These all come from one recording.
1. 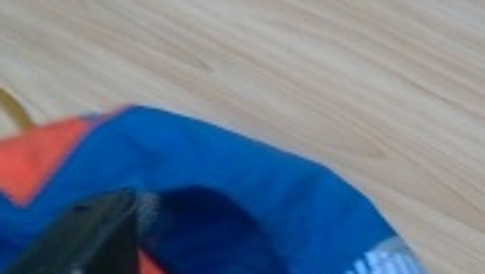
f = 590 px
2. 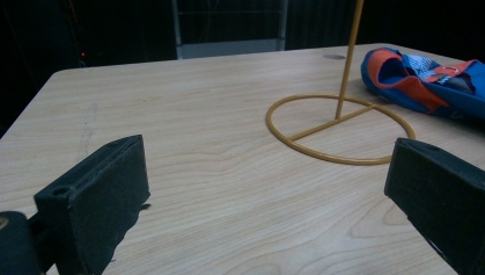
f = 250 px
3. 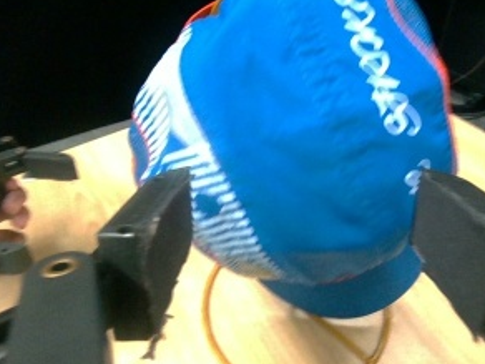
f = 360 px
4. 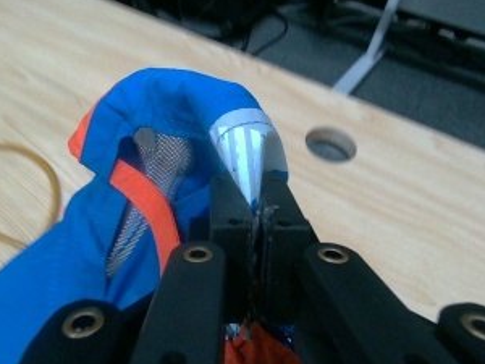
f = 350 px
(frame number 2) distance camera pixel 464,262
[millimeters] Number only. 65
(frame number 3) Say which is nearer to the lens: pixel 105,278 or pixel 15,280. pixel 105,278
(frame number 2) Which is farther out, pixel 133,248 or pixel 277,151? pixel 277,151
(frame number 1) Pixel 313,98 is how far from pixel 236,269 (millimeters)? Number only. 114
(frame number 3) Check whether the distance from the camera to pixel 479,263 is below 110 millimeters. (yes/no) yes
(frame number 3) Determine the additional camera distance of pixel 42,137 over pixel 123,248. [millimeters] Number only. 1197
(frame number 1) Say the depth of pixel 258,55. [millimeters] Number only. 306
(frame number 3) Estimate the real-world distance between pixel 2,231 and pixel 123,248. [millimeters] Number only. 337
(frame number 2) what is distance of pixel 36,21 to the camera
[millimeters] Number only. 1029
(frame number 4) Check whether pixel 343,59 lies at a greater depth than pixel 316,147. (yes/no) yes
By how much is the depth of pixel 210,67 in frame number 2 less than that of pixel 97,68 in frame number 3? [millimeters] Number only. 715
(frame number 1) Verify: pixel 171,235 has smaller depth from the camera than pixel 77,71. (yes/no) yes
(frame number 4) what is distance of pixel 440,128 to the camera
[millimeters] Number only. 1360
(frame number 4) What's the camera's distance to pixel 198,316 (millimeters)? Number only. 54
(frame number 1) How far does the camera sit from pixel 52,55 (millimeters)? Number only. 312
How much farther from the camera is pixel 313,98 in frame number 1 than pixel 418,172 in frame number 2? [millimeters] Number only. 201
